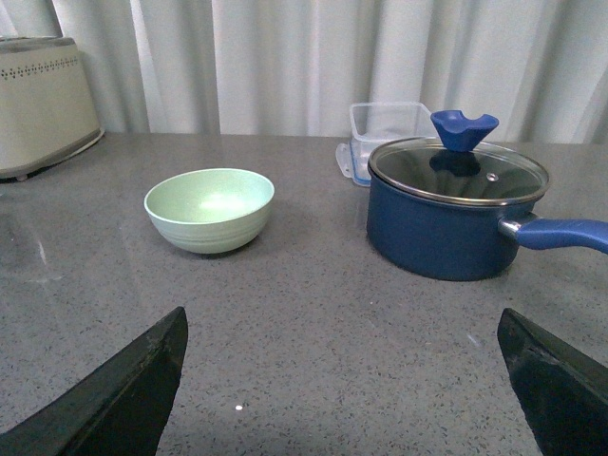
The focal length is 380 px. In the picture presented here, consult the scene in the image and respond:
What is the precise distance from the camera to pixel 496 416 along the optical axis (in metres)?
0.243

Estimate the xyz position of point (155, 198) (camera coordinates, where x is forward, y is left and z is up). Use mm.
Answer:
(403, 159, 37)

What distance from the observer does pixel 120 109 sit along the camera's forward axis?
784 mm

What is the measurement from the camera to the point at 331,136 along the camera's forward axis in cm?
76.7

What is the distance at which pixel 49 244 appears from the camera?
419 millimetres

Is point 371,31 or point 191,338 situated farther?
point 371,31

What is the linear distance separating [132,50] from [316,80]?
359 mm

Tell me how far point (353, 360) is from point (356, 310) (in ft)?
0.185

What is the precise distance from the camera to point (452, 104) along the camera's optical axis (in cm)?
73.9

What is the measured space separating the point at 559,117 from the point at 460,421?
72.5cm

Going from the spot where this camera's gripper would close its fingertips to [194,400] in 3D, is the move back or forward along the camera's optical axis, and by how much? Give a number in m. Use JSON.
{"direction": "forward", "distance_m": 0.153}

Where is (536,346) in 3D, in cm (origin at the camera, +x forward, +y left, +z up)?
(8.4, -5.2, -2.6)

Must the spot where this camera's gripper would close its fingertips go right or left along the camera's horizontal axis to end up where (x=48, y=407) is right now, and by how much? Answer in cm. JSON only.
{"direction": "left", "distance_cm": 5.2}

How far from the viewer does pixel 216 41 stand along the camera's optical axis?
2.257 ft

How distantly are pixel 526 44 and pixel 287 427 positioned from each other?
28.50 inches

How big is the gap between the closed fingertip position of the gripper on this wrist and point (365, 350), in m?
0.206

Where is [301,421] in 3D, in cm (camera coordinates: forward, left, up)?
(24.0, 0.2, -12.1)

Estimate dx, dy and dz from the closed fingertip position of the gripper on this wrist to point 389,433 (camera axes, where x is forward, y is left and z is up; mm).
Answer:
(133, -45, -102)

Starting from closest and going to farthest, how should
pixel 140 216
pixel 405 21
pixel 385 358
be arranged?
pixel 385 358 → pixel 140 216 → pixel 405 21

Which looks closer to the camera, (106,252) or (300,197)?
(106,252)

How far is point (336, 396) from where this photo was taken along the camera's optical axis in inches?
10.07

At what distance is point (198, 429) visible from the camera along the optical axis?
236mm

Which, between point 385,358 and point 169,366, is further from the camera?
point 385,358

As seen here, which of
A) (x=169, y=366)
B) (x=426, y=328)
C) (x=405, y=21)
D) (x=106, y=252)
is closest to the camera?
(x=169, y=366)

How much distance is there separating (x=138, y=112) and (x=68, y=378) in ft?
2.147

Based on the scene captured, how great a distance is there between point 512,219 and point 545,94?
1.903 feet

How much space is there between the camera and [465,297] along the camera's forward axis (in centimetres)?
34.4
